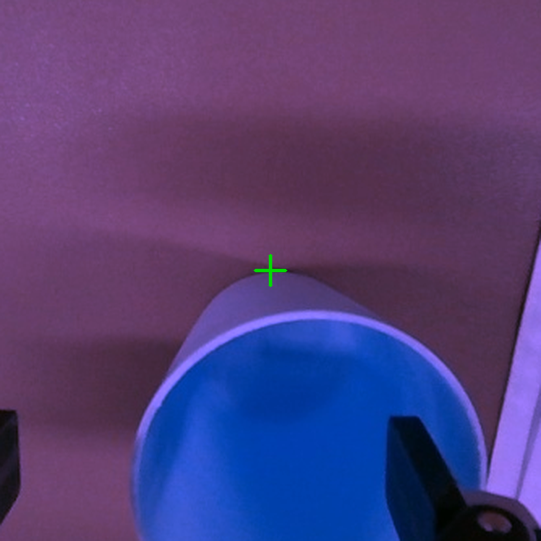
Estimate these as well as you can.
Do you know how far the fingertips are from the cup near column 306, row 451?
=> About 0.050 metres
